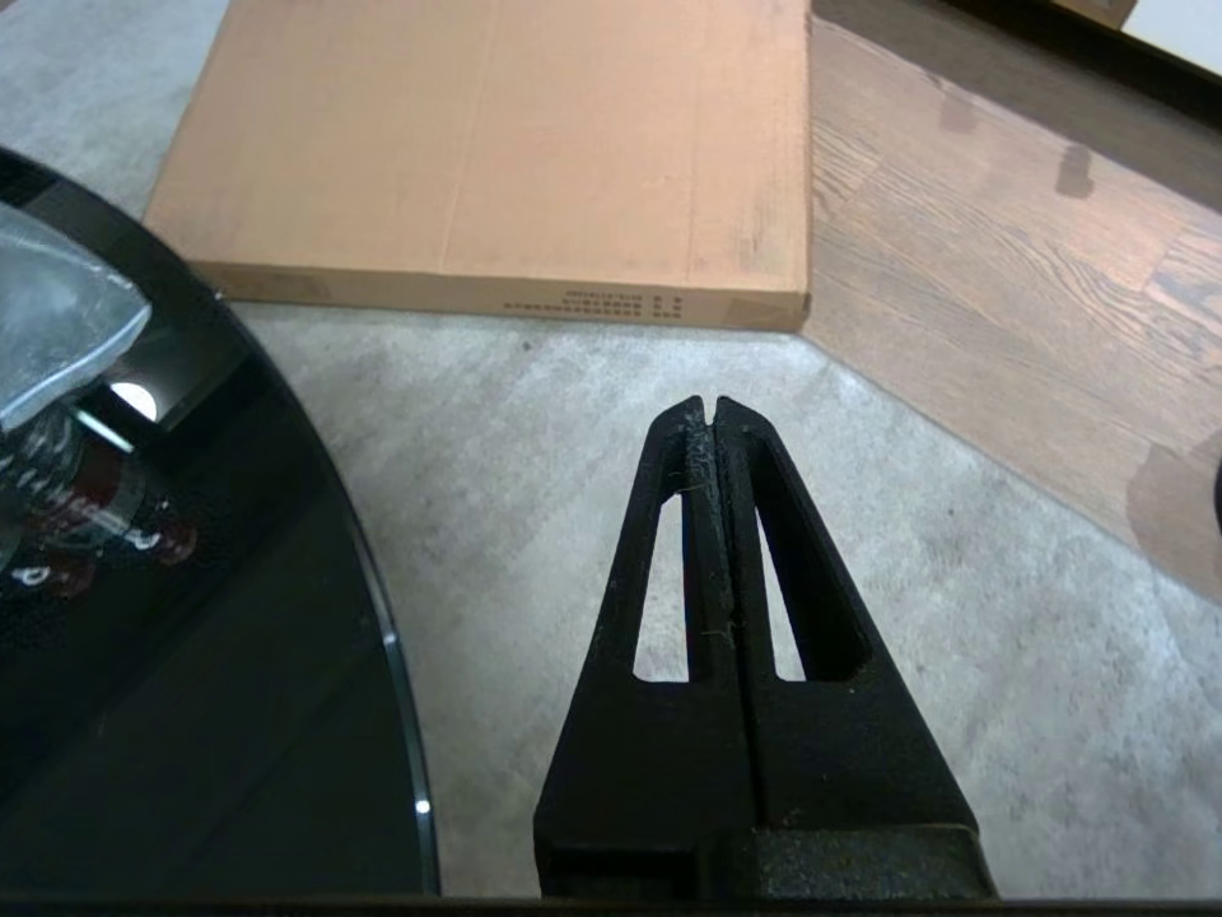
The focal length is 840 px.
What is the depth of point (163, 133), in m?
1.025
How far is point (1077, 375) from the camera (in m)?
0.869
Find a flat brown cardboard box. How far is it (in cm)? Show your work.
Location: (498, 139)
Endpoints: (163, 163), (810, 166)
Apparent size = √((810 - 163)² + (166 - 163)²) = 647 px
True size ≈ 70.1 cm
Distance from the camera = focal length · true size / apparent size = 840 · 70.1 / 647 = 91.0 cm
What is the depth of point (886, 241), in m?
0.945
